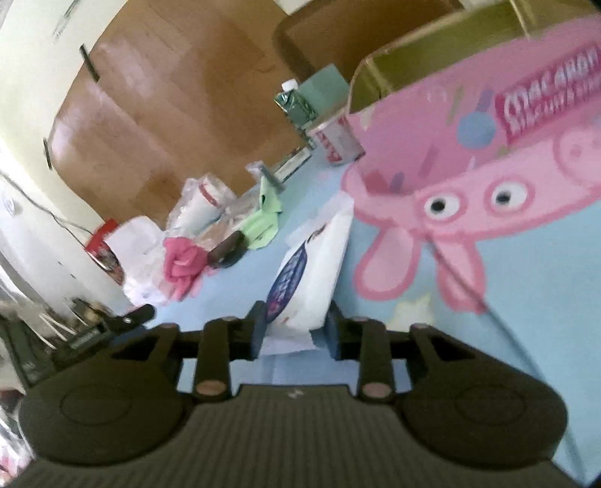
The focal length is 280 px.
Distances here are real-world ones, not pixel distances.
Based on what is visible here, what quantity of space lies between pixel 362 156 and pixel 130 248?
14.69 inches

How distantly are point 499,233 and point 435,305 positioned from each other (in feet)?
0.17

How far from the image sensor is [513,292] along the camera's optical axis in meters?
0.09

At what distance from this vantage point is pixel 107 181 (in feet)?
2.07

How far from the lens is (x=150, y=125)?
0.54 meters

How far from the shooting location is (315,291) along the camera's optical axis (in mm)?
132

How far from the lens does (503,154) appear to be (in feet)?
0.46

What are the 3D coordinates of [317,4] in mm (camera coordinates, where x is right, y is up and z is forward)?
(44, 423, 363)

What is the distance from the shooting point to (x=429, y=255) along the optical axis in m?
0.14

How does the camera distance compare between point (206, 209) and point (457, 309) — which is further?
point (206, 209)

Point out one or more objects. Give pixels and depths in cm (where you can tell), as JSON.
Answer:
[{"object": "blue label", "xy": [288, 283]}, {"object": "pink box", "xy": [470, 124], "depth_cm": 13.5}]

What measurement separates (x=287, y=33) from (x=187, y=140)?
12.35 inches

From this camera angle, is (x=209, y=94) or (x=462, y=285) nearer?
(x=462, y=285)

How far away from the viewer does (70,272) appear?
67.1 cm

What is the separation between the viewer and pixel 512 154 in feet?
0.45

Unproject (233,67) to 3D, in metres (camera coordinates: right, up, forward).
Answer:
(-0.116, 0.335, 0.456)

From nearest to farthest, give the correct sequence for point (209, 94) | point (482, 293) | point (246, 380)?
point (482, 293) < point (246, 380) < point (209, 94)

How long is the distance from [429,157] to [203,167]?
0.54m
